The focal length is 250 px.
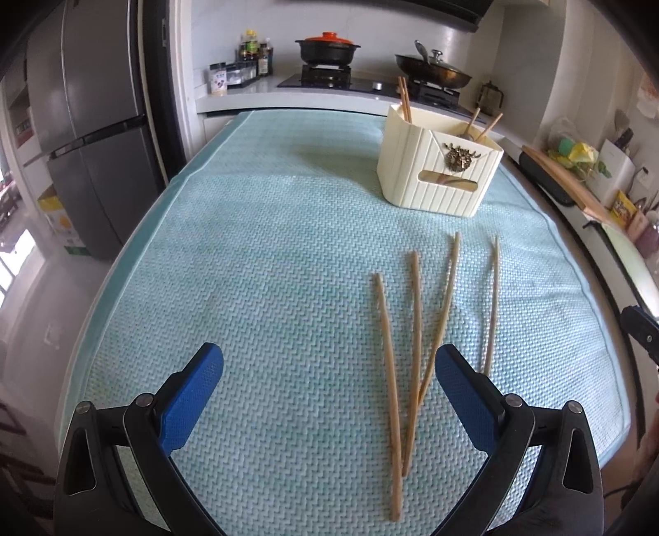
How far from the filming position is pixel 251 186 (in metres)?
0.353

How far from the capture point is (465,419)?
73mm

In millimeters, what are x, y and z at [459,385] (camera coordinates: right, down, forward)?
(51, 44, 83)

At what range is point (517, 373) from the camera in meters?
0.197

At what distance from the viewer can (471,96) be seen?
951mm

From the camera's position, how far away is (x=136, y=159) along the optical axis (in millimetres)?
665

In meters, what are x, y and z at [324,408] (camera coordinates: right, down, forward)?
(-0.002, 0.105, 0.178)

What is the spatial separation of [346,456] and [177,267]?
25.4cm

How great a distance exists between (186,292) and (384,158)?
1.094 feet

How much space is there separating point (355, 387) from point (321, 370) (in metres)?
0.031

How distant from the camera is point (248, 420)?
0.543ft

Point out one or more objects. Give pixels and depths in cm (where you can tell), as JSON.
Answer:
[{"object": "cream ribbed utensil holder", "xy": [436, 173], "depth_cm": 30.4}, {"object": "pale blue mat", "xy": [255, 264], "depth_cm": 26.6}, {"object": "fridge", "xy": [94, 124]}]

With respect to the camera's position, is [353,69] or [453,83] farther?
[353,69]

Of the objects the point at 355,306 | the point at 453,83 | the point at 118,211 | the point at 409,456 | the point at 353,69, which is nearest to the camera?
the point at 409,456

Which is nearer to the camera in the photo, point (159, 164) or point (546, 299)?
point (546, 299)

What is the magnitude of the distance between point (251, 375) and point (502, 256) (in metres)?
0.348

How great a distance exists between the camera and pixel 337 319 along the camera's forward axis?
231 millimetres

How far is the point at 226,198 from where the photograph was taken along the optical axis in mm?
339
